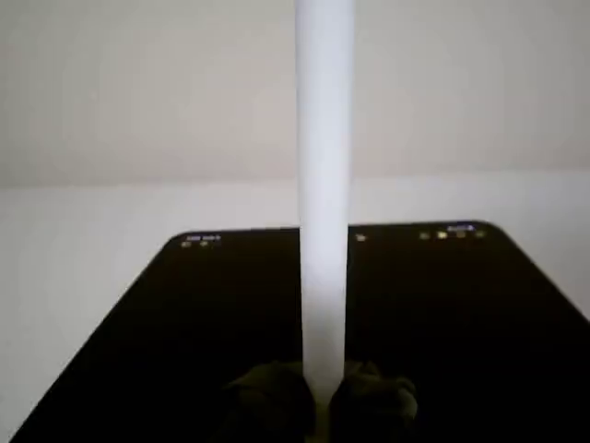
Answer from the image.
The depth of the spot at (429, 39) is 27 cm.
